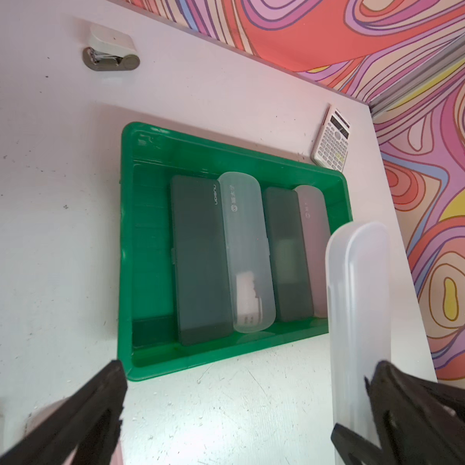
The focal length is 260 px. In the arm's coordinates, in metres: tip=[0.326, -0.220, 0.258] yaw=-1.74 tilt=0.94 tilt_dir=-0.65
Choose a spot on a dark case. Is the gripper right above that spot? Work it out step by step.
Dark case: at (200, 261)
Where the gripper would land: (130, 341)
Gap right in the picture ≈ 0.064 m
Gap up in the picture ≈ 0.086 m
Picture right, in the arm's axes = (cos(yaw), sin(yaw)) = (cos(-1.74), sin(-1.74)) = (-0.168, -0.986)
Picture up, in the arm's axes = (-sin(yaw), cos(yaw)) = (0.986, -0.168)
Move = gap right × picture right + gap up × picture up = 0.064 × (-0.168, -0.986) + 0.086 × (0.986, -0.168) = (0.074, -0.078) m
Target = tip + move = (0.326, -0.220) + (0.074, -0.078) = (0.400, -0.298) m
Length of the move = √(0.074² + (-0.078)²) = 0.108 m
Lined up (within 0.02 m)? 0.108 ≥ 0.02, so no
